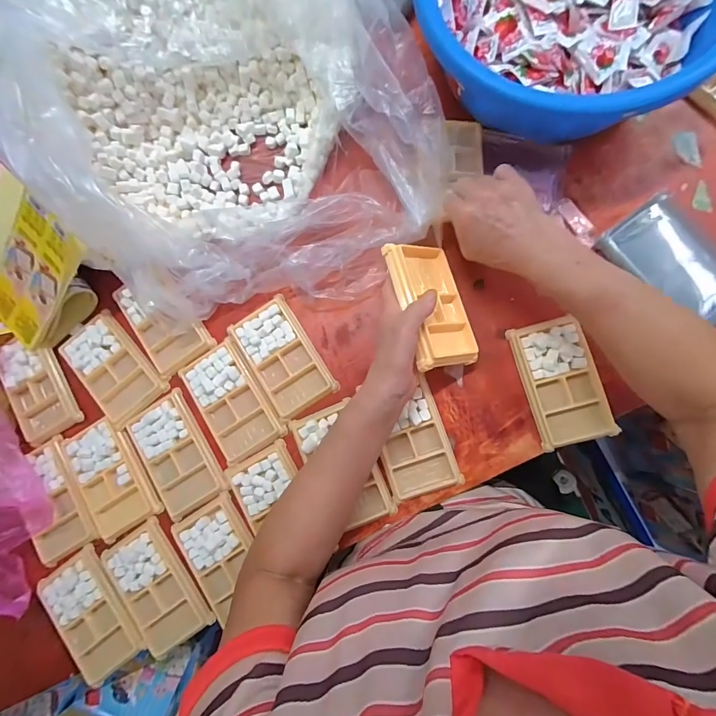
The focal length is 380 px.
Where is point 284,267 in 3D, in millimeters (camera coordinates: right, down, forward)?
(-87, -107, 453)

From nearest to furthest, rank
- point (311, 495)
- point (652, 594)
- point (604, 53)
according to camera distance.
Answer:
point (652, 594) → point (311, 495) → point (604, 53)

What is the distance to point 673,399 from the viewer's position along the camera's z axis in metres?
0.311

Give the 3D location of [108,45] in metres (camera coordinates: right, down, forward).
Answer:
(-0.276, -0.345, 0.421)

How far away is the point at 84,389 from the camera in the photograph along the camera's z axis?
0.480 m

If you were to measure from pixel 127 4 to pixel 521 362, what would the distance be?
58.2 centimetres

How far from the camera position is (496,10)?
41.3 cm

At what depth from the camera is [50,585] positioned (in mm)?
456

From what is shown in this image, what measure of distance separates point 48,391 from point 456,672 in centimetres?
54.1

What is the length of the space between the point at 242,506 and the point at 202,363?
0.175 meters

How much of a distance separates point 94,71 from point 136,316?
284mm

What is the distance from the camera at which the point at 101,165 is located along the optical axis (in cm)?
46.3

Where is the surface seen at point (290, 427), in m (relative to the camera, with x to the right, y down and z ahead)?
(-0.080, 0.082, 0.452)

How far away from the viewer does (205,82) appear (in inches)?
18.91

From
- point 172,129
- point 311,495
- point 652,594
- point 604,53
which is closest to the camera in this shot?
point 652,594

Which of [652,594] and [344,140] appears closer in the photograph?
[652,594]

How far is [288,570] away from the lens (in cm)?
33.1

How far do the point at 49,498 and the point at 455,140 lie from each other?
0.655 metres

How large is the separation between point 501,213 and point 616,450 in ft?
2.213

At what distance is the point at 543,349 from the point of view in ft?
1.384

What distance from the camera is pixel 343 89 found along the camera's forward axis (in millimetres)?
414

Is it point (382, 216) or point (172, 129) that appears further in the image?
point (172, 129)
